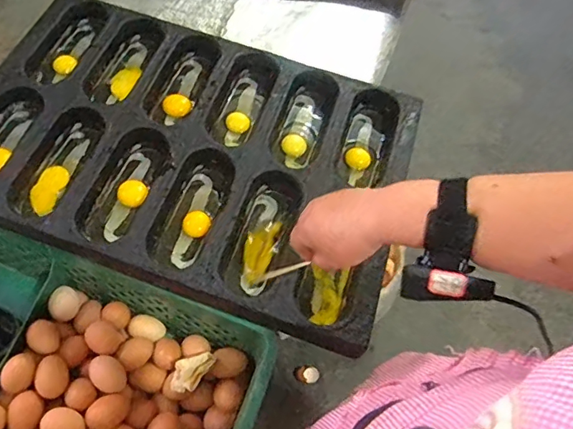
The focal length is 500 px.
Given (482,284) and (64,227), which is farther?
(64,227)

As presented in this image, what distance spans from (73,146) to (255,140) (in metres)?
0.26

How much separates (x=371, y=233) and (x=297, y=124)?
1.191 ft

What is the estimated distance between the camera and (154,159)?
2.290 feet

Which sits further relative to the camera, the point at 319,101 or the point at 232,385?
the point at 319,101

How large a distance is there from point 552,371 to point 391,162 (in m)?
0.48

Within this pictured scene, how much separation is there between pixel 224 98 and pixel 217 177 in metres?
0.13

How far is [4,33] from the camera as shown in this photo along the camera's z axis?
2.731ft

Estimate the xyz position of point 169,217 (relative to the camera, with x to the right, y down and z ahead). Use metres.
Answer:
(-0.154, 0.004, 0.639)

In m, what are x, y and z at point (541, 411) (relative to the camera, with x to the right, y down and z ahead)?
(0.124, 0.097, 0.260)

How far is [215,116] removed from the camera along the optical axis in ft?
2.37

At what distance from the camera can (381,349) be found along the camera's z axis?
1397 millimetres

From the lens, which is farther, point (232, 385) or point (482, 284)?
point (232, 385)

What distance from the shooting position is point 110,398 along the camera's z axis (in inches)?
23.92

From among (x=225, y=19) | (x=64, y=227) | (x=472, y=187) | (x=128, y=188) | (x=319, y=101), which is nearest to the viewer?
(x=472, y=187)

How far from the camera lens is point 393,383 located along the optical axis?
531 mm

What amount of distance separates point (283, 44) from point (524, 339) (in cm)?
98.6

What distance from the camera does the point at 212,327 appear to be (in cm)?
67.8

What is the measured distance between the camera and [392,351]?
4.517ft

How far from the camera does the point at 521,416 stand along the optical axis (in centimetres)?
26.7

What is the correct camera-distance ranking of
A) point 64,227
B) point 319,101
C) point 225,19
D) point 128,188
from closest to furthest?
point 64,227
point 128,188
point 319,101
point 225,19

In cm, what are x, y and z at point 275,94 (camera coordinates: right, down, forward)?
(-1.7, -17.7, 73.2)
